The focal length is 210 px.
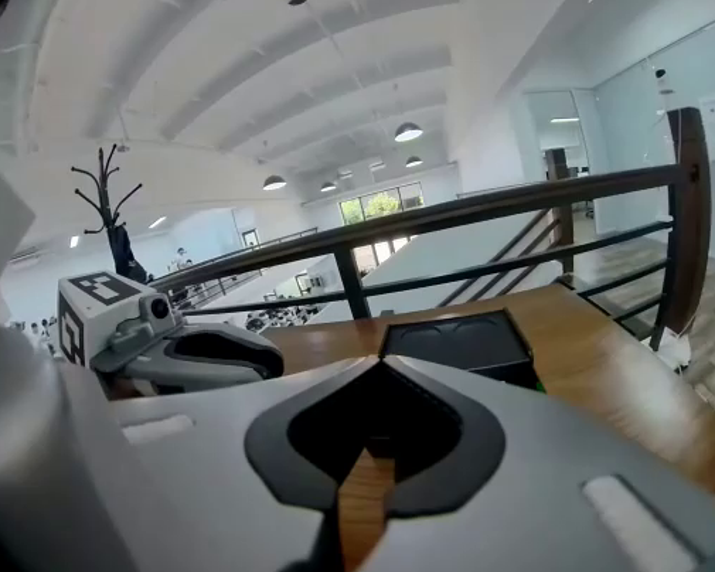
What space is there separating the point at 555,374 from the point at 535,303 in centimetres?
24.4

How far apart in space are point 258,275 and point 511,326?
20.151ft

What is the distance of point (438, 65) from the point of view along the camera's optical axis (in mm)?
2424

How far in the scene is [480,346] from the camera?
1.024 ft

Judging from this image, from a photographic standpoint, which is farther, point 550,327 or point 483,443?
point 550,327

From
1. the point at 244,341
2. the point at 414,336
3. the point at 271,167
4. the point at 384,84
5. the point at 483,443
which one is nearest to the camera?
the point at 483,443

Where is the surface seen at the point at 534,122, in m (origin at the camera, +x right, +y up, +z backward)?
(2.329, 2.128, -1.759)

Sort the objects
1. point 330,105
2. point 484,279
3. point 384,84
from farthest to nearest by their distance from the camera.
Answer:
point 330,105, point 384,84, point 484,279

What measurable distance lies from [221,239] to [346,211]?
11.195ft

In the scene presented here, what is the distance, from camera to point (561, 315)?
1.194ft

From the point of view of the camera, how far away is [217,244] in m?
5.116

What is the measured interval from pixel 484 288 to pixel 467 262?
308mm

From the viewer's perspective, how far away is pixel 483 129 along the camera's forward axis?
2.590m

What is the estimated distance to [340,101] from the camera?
129.52 inches

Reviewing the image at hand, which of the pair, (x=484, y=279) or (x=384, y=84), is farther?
(x=384, y=84)

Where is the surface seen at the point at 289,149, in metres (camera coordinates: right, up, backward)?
(-1.800, 3.343, -4.667)

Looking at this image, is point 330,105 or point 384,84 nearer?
point 384,84

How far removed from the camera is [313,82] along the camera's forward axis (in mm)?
2686

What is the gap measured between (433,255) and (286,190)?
5330 mm

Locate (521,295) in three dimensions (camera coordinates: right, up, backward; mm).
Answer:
(451, -39, -498)

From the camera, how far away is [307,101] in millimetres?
3168

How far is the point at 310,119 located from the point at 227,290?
440.3 centimetres

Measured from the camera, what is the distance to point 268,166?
5177mm
